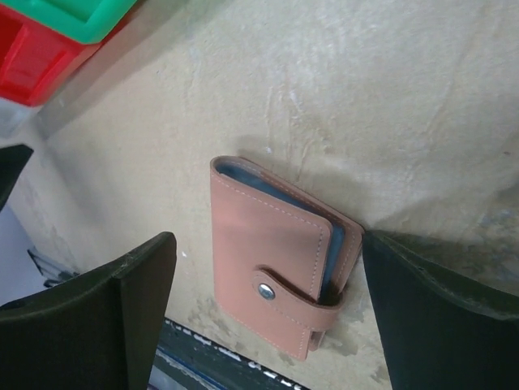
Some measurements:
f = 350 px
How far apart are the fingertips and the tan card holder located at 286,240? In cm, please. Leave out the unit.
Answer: 1.1
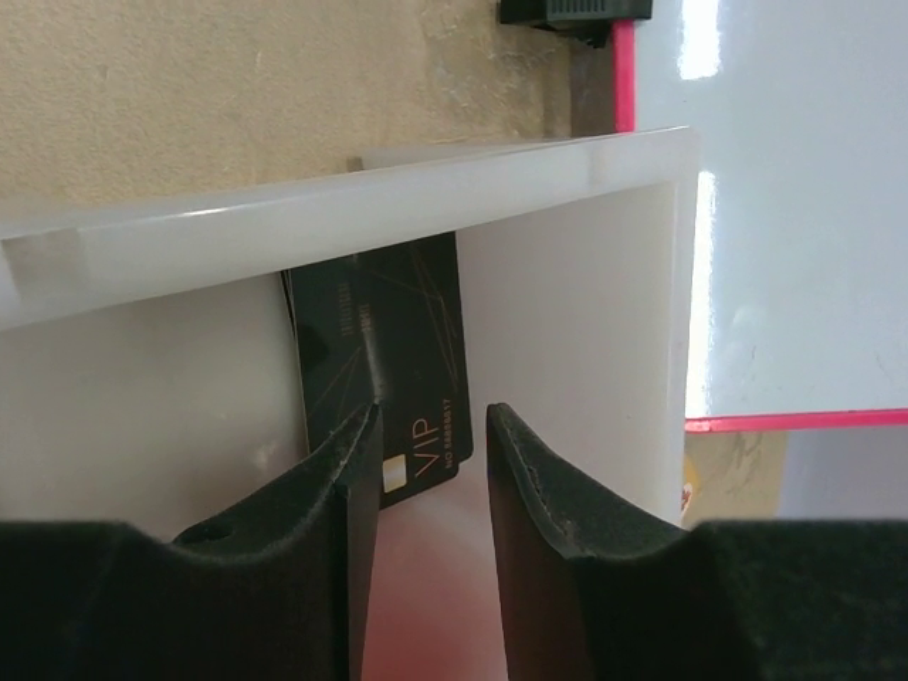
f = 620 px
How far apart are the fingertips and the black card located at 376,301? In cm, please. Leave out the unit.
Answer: 4.3
